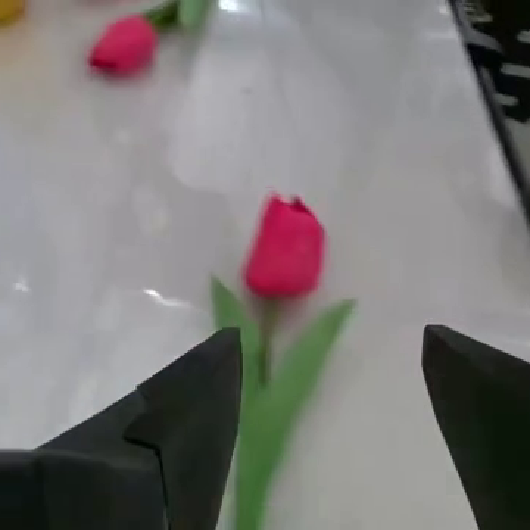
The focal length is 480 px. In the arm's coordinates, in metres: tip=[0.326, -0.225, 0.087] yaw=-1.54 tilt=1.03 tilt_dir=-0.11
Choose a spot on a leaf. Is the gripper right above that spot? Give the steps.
Leaf: at (270, 418)
Where the gripper would land: (262, 463)
Offset right in the image ≈ 0.002 m
Offset up in the image ≈ 0.016 m
Image right, in the arm's axes = (cos(yaw), sin(yaw)) = (cos(-1.54), sin(-1.54)) = (0.031, -1.000)
Image up, in the arm's axes = (-sin(yaw), cos(yaw)) = (1.000, 0.031)
Move = offset right × image right + offset up × image up = 0.002 × (0.031, -1.000) + 0.016 × (1.000, 0.031) = (0.016, -0.002) m
Goal = tip + move = (0.326, -0.225) + (0.016, -0.002) = (0.342, -0.227) m
Length of the move = √(0.016² + (-0.002)²) = 0.016 m
Lined up (within 0.02 m)? 0.016 < 0.02, so yes
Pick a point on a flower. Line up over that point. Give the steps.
Flower: at (286, 258)
Where the gripper would land: (262, 463)
Offset right in the image ≈ 0.001 m
Offset up in the image ≈ 0.070 m
Image right, in the arm's axes = (cos(yaw), sin(yaw)) = (cos(-1.54), sin(-1.54)) = (0.031, -1.000)
Image up, in the arm's axes = (-sin(yaw), cos(yaw)) = (1.000, 0.031)
Move = offset right × image right + offset up × image up = 0.001 × (0.031, -1.000) + 0.070 × (1.000, 0.031) = (0.070, 0.001) m
Goal = tip + move = (0.326, -0.225) + (0.070, 0.001) = (0.396, -0.224) m
Length of the move = √(0.070² + 0.001²) = 0.070 m
Lined up before moving (within 0.02 m)? 0.070 ≥ 0.02, so no
